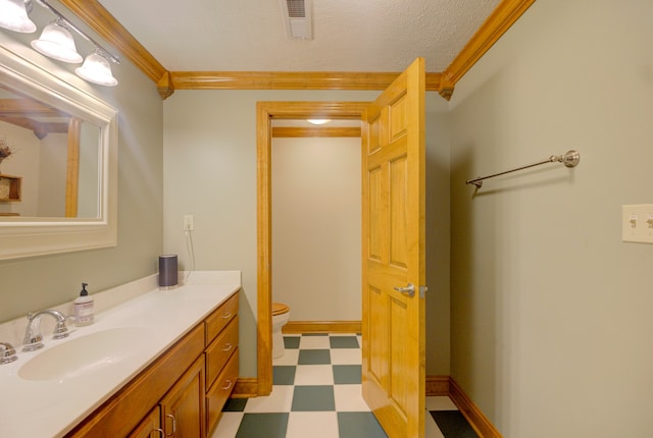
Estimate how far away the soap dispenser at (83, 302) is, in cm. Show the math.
Edges: (83, 282), (83, 326)
True size: about 19.4 cm
Size in pixels = 326 - 282 = 44 px
Focal length: about 280 px
Depth = focal length * true size / size in pixels = 280 * 19.4 / 44 = 123.5 cm
